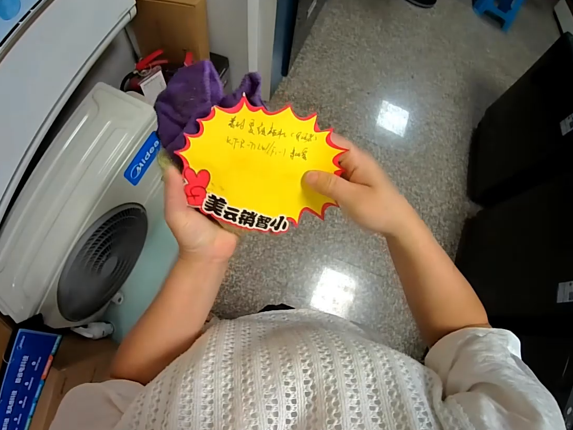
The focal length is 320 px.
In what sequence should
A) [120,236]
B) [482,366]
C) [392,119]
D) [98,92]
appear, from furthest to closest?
[392,119] > [120,236] > [98,92] > [482,366]

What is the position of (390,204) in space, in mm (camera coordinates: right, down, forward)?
(91, -9, 271)

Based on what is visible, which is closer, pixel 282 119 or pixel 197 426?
pixel 197 426

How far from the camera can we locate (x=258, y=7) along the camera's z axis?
2.928ft

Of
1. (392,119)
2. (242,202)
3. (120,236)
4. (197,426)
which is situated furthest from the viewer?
(392,119)

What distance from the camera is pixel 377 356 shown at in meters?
0.253

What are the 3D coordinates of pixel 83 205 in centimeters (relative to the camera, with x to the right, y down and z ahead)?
(-54.0, -2.0, 73.6)

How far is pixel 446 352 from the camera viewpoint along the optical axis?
0.872 ft

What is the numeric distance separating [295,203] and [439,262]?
0.159 metres

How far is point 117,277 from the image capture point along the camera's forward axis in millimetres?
1052

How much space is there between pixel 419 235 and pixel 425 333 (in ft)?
0.473

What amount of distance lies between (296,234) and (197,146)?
3.673 ft

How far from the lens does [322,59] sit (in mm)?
1608

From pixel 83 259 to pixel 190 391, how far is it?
748 millimetres

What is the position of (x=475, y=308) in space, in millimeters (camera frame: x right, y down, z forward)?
(223, 111, 320)

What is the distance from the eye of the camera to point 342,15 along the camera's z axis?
66.23 inches

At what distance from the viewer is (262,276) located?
133.0 cm

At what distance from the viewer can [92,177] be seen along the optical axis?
750 millimetres

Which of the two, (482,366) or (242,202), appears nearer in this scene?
(482,366)

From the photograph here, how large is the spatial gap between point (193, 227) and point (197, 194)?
3.4cm

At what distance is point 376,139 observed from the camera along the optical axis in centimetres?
151.5

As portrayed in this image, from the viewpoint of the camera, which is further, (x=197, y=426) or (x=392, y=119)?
(x=392, y=119)

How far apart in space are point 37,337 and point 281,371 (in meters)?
0.731
